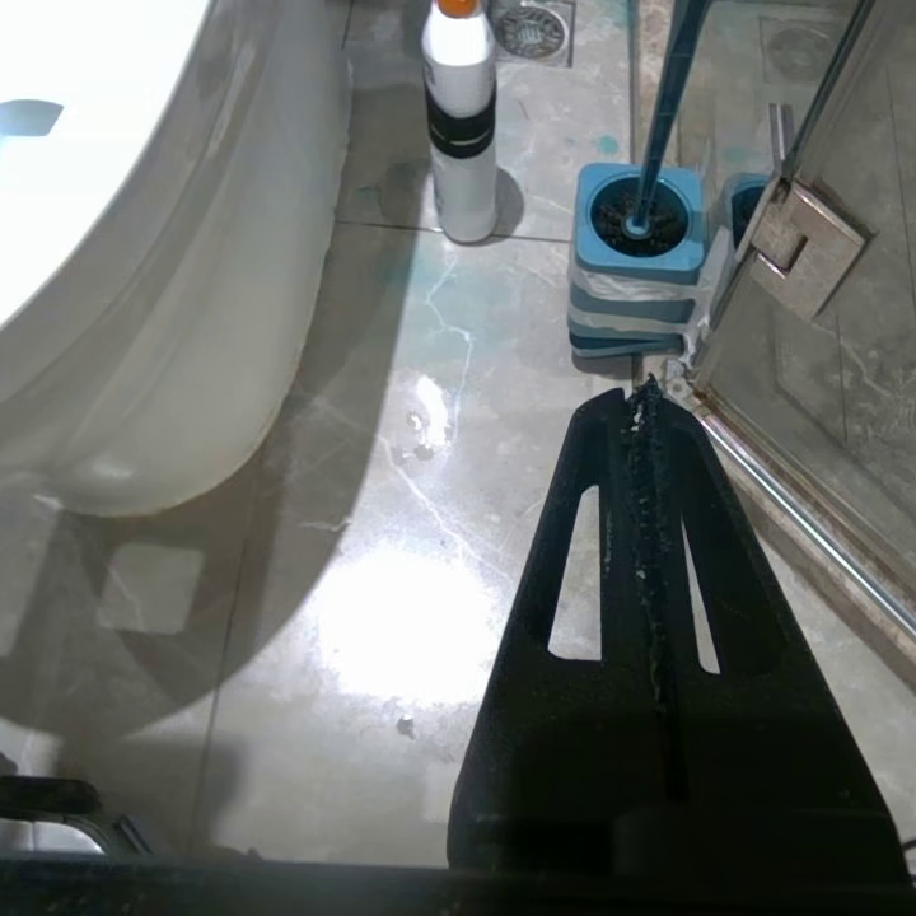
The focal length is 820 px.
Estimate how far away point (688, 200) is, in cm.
65.1
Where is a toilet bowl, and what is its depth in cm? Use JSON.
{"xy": [132, 281], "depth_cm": 41.1}
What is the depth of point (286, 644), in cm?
68.4
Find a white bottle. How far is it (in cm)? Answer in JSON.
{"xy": [461, 52], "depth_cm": 61.5}
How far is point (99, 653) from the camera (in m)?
0.677
